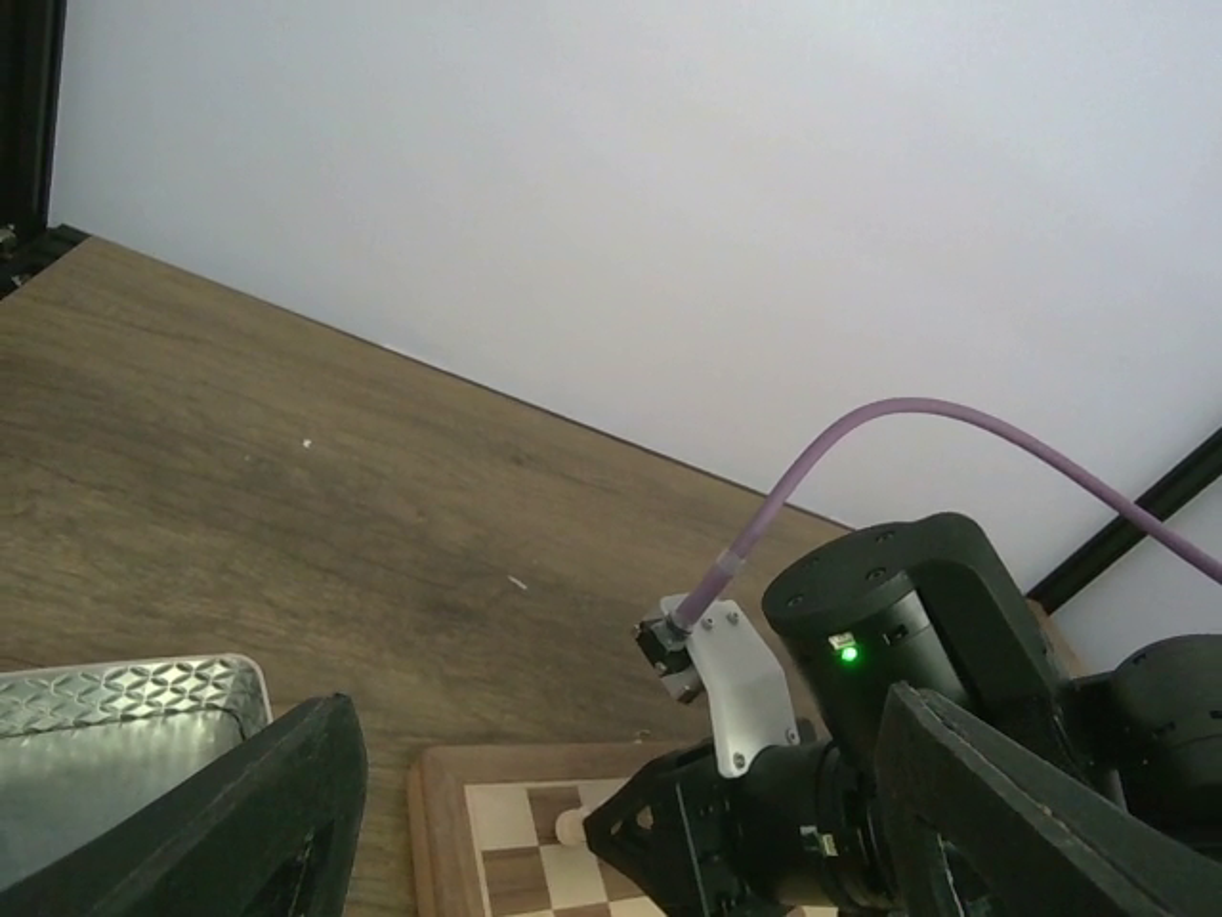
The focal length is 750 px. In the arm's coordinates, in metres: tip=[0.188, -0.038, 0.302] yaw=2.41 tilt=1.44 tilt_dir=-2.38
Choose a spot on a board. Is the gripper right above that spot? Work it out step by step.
Board: at (485, 807)
Going straight down, the gripper lands: below the image
Offset right in the image ≈ 0.061 m
Offset up in the image ≈ 0.155 m
Image right, in the arm's axes = (cos(yaw), sin(yaw)) = (cos(2.41), sin(2.41)) = (-0.744, 0.668)
Image up, in the arm's axes = (-sin(yaw), cos(yaw)) = (-0.668, -0.744)
Move = offset right · image right + offset up · image up = 0.061 · (-0.744, 0.668) + 0.155 · (-0.668, -0.744) = (-0.149, -0.075) m
Goal = tip + move = (0.188, -0.038) + (-0.149, -0.075) = (0.039, -0.113) m
Distance to move = √((-0.149)² + (-0.075)²) = 0.167 m
Lined up (within 0.02 m)? 0.167 ≥ 0.02, so no
